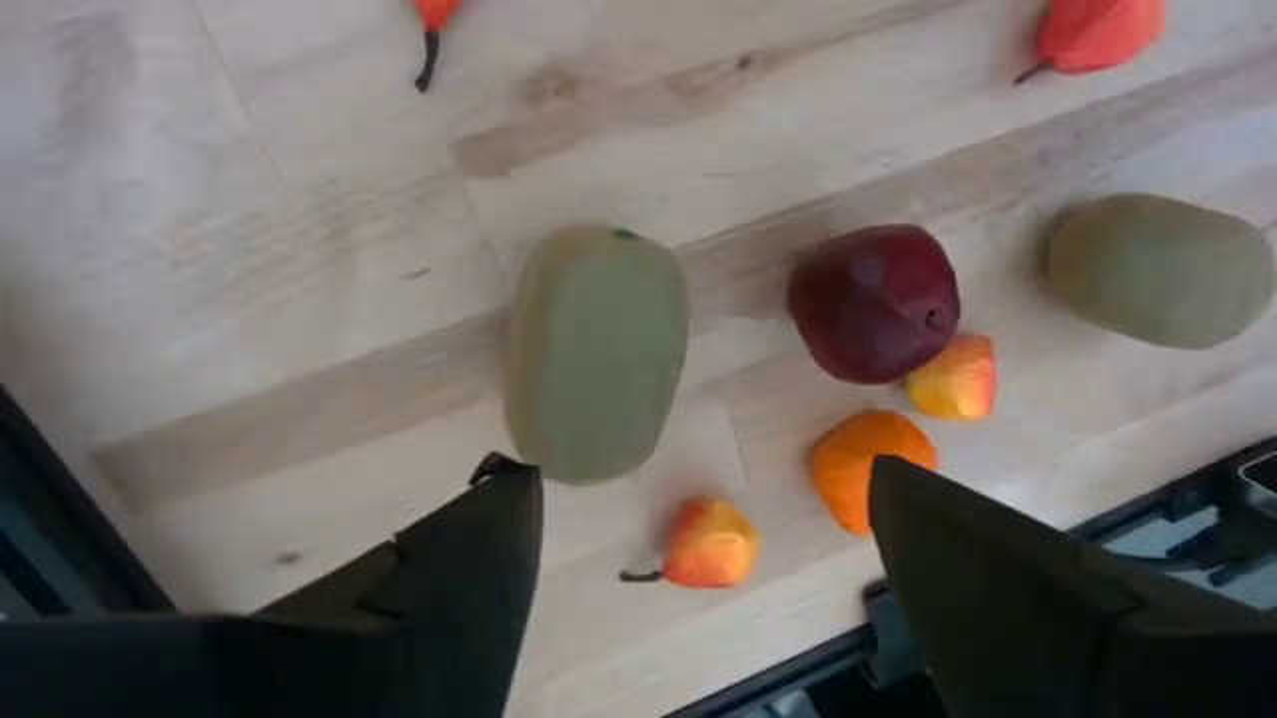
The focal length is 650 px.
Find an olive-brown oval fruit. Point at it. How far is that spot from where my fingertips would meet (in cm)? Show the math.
Where the fingertips would meet: at (703, 477), depth ≈ 11.0 cm
Olive-brown oval fruit: at (1160, 266), depth ≈ 20.8 cm
Forward = object depth - fingertip depth = 20.8 - 11.0 = 9.8 cm
Right of the fingertips ≈ 15.9 cm
Down from the fingertips ≈ -5.1 cm
Total distance = sqrt(forward^2 + right^2 + down^2) = sqrt(9.8^2 + 15.9^2 + (-5.1)^2) = 19.4 cm
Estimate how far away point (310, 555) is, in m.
0.212
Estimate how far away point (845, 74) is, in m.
0.197
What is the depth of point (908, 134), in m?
0.210
